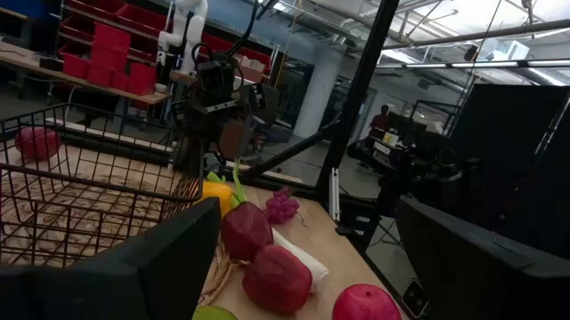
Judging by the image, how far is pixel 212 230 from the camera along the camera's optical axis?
3.83 inches

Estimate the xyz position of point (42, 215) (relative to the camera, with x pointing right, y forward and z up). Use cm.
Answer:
(-32.6, 38.0, -7.1)

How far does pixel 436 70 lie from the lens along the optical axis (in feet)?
15.801

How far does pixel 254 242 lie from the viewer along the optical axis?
16.47 inches

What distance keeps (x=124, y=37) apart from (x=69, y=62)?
38.3 cm

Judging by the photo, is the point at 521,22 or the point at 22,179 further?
the point at 521,22

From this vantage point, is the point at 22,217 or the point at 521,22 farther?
the point at 521,22

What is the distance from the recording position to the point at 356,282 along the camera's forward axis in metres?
0.500

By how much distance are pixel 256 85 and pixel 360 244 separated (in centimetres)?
42.0

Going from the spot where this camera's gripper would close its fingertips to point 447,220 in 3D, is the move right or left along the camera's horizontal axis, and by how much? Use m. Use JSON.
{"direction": "right", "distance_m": 0.037}

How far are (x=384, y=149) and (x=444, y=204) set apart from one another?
24.8 cm

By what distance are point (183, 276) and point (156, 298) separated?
0.044 ft

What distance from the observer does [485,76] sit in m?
4.377

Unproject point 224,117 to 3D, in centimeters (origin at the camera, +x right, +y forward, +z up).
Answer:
(-12.4, 58.0, 9.1)

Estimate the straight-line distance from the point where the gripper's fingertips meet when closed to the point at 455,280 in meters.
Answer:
0.050

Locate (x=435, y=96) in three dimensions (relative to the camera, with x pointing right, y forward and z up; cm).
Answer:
(254.5, 491.6, 114.0)

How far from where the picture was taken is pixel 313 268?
0.418 m

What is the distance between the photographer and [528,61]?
3.707 meters

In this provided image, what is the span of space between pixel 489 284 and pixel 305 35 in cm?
562.3

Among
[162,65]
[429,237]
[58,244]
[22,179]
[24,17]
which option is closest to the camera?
[429,237]

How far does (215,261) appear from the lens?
41.1cm

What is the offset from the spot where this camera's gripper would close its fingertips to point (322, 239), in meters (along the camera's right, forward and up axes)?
(0.068, 0.511, -0.147)

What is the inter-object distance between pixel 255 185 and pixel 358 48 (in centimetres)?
520.0

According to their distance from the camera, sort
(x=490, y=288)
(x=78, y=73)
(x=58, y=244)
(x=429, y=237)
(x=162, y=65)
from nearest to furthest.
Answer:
(x=490, y=288)
(x=429, y=237)
(x=58, y=244)
(x=78, y=73)
(x=162, y=65)

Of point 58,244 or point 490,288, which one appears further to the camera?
point 58,244

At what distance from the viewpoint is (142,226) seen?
1.415ft

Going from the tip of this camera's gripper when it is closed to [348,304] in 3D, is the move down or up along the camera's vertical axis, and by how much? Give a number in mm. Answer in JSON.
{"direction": "down", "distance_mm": 146}
